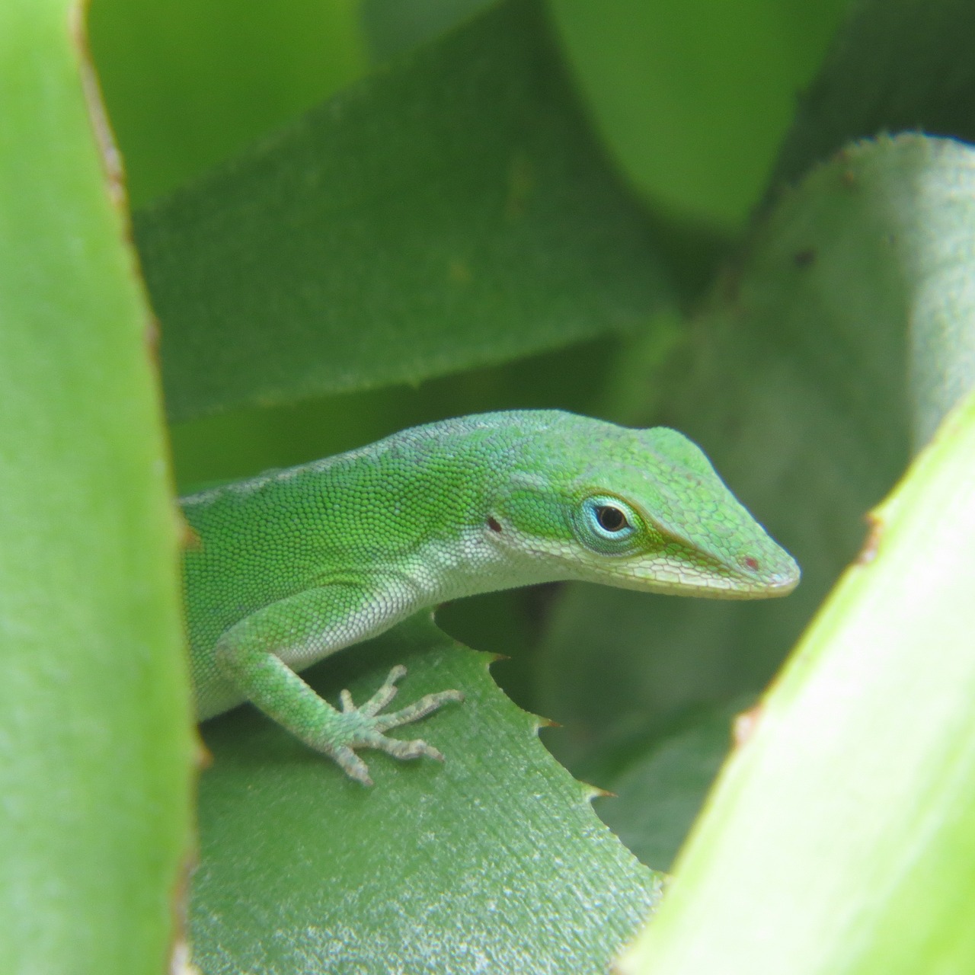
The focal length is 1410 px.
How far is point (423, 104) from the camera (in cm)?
8.8
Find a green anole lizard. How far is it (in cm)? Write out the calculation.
Location: (439, 551)
Edges: (191, 615), (723, 483)
Span in pixels = √((723 − 191)² + (615 − 483)²) = 548 px
Physical span ≈ 3.3 cm
Distance = focal length × physical span / span in pixels = 1410 × 3.3 / 548 = 8.5 cm
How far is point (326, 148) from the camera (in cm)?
8.5
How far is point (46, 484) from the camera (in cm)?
5.6
